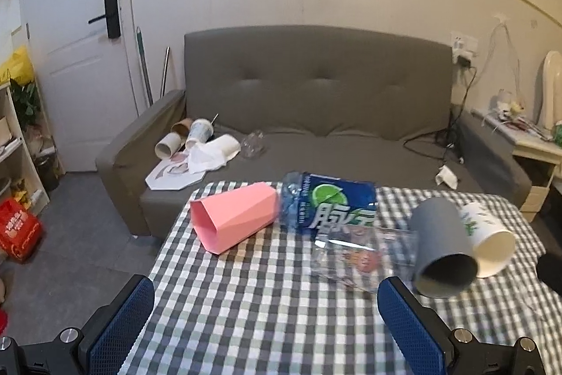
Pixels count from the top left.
farther from lens, the blue-labelled bottle near (329, 205) or the grey sofa near (311, 110): the grey sofa
farther from lens, the grey cup near (443, 247) or the pink cup near (234, 222): the pink cup
farther from lens, the checked table near (276, 362) or the white paper cup near (489, 245): the white paper cup
physical length of the pink cup near (234, 222): 102 mm
the pink cup near (234, 222) span across: 57 mm
